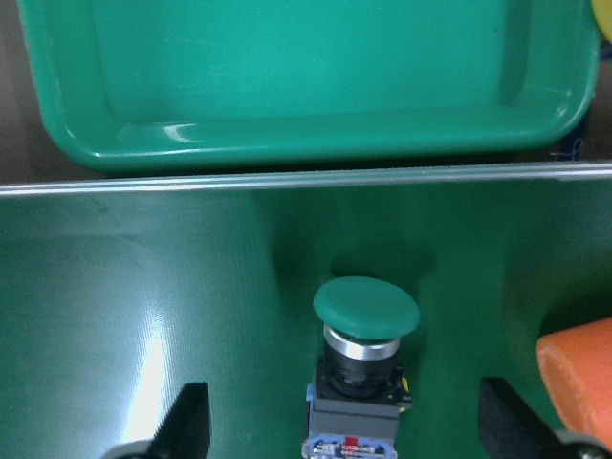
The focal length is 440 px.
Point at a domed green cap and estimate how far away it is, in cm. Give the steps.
Position in the image: (366, 308)
Opposite edges: (315, 307), (417, 307)
Size in pixels = 417 - 315 = 102 px
Actual size ≈ 3.8 cm
Distance from the camera = focal length * actual size / size in pixels = 440 * 3.8 / 102 = 16.4 cm
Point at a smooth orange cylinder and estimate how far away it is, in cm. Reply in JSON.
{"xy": [575, 356], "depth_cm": 15.6}
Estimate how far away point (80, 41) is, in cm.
20.9
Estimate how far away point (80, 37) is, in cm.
20.9
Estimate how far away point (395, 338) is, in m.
0.163
